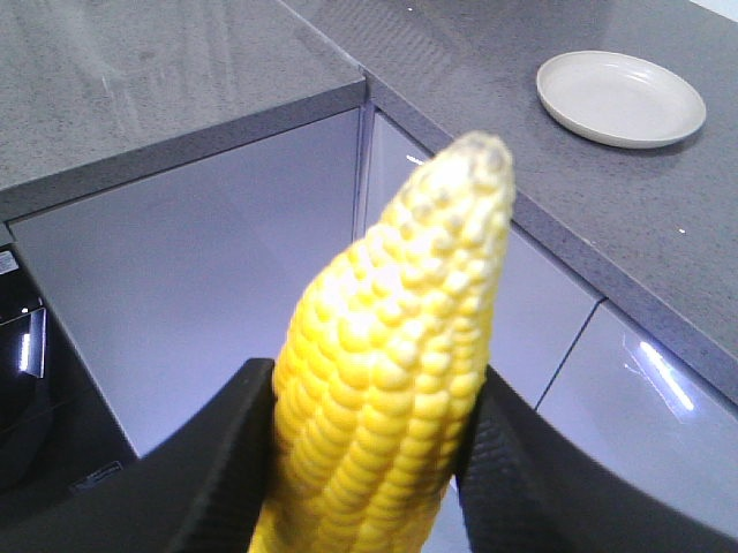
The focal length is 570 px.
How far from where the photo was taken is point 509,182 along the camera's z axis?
90 mm

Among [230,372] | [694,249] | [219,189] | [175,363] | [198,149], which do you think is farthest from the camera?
[230,372]

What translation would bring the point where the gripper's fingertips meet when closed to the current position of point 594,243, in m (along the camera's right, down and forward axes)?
(0.221, -0.041, 0.439)

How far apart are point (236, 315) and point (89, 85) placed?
1.377ft

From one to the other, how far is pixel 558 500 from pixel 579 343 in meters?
0.614

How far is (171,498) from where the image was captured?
0.068 metres

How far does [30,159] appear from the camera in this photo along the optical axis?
0.597 metres

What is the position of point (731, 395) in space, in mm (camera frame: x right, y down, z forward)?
(312, 121, 493)

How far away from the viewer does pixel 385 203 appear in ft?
2.895

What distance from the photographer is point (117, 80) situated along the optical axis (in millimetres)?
704

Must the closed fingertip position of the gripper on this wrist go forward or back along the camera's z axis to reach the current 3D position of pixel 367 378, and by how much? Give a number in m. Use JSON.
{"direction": "back", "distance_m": 0.026}

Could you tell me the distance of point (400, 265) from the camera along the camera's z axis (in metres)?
0.091

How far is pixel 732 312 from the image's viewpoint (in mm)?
509

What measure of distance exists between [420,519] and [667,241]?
542 millimetres

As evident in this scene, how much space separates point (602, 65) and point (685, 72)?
0.130 m

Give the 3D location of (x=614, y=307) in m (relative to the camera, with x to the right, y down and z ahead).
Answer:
(0.247, 0.052, 0.578)

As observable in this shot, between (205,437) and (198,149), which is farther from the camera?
(198,149)

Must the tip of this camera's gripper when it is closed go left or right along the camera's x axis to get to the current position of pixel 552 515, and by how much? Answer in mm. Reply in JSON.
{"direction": "right", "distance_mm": 22}

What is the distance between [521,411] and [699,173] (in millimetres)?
658

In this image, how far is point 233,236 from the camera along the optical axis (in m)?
0.815

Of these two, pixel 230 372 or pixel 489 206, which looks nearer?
pixel 489 206

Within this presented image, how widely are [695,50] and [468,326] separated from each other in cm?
93.0

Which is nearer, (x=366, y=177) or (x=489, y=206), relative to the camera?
(x=489, y=206)

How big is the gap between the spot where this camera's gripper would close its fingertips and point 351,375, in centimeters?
2.8

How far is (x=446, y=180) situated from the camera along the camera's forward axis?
0.087 m

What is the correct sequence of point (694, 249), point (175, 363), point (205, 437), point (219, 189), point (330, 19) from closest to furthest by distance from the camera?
point (205, 437)
point (694, 249)
point (219, 189)
point (330, 19)
point (175, 363)

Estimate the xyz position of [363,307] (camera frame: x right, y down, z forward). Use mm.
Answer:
(-1, 9, 95)
